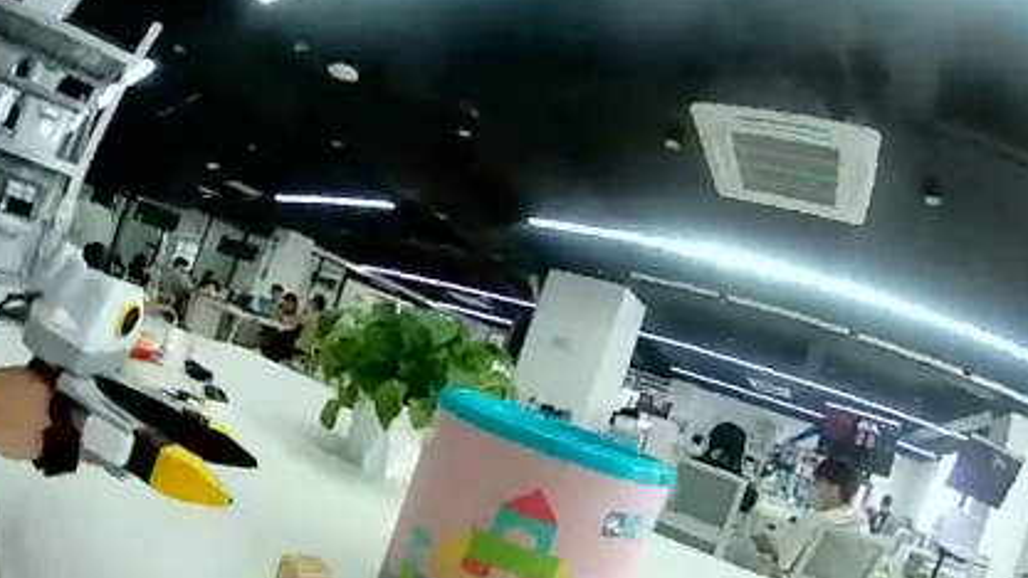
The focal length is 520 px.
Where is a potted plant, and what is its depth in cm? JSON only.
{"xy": [386, 359], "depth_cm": 80.3}
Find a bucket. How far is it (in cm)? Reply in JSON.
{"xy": [530, 510], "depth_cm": 31.9}
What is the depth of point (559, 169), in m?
3.660
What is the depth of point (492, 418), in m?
0.338
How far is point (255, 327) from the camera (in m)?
6.146
